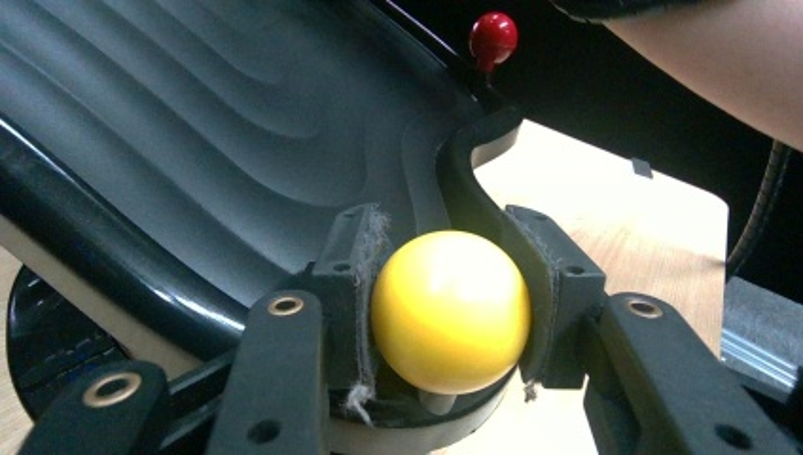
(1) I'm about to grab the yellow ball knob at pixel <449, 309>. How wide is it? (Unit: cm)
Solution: 2.9
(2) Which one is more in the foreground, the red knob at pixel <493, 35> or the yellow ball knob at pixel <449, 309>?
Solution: yellow ball knob
